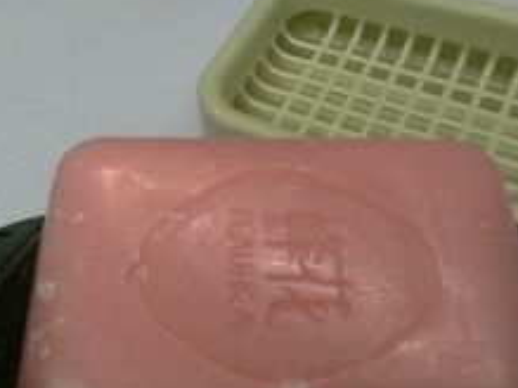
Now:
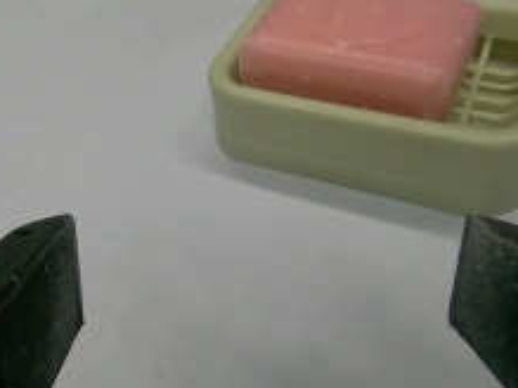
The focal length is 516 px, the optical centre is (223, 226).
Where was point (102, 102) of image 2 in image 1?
[76, 93]
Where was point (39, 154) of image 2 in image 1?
[2, 155]
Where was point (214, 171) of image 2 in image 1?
hidden
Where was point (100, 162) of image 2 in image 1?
hidden
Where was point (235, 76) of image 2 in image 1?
[227, 98]
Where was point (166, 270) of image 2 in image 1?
hidden
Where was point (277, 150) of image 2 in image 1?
hidden
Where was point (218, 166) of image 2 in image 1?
hidden
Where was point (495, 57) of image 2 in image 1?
out of view
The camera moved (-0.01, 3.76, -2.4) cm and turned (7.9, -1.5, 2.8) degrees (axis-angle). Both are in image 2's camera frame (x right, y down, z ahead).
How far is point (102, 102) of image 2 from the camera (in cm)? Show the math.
Match in image 1: (76, 93)
Lens distortion: small
With the camera's turn undone = (76, 93) rotated by (-7.9, 1.5, -2.8) degrees = (89, 174)
Shift in y = 174 - 102 = 72 px
Pixels from centre = 174 - 226 = -52 px
Depth = (focal length · move down - pixels from centre · move ahead) / shift = (516 · 3.76 - (-52) · (-2.4)) / 72 = (1940.16 - 124.8) / 72 = 1815.36 / 72 = 25.2 cm
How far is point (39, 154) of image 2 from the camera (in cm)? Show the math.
Match in image 1: (2, 155)
Lens distortion: small
With the camera's turn undone = (2, 155) rotated by (-7.9, 1.5, -2.8) degrees = (18, 237)
Shift in y = 237 - 154 = 83 px
Pixels from centre = 237 - 226 = 11 px
Depth = (focal length · move down - pixels from centre · move ahead) / shift = (516 · 3.76 - 11 · (-2.4)) / 83 = (1940.16 - (-26.4)) / 83 = 1966.56 / 83 = 23.7 cm
